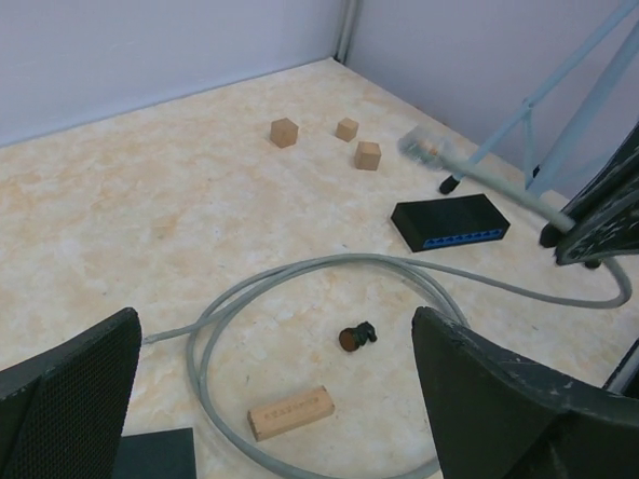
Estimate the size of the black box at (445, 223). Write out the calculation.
Actual span ≈ 14.9 cm
Opposite edges: (397, 228), (504, 217)
Span in pixels = sqrt((504 - 397)^2 + (228 - 217)^2) = 108 px
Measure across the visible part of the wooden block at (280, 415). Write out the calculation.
Actual span ≈ 7.6 cm
Opposite edges: (250, 427), (329, 398)
Span in pixels = sqrt((329 - 250)^2 + (427 - 398)^2) = 84 px
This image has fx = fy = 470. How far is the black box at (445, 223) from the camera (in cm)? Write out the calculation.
Depth = focal length * actual span / span in pixels = 470 * 14.9 / 108 = 64.8 cm
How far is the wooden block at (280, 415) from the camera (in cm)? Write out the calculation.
Depth = focal length * actual span / span in pixels = 470 * 7.6 / 84 = 42.5 cm
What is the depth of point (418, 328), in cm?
14.4
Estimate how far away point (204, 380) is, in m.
0.432
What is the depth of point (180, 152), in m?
0.675
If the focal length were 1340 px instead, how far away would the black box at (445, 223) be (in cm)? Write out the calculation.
Depth = focal length * actual span / span in pixels = 1340 * 14.9 / 108 = 184.9 cm
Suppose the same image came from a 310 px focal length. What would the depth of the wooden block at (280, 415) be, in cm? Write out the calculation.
Depth = focal length * actual span / span in pixels = 310 * 7.6 / 84 = 28.0 cm
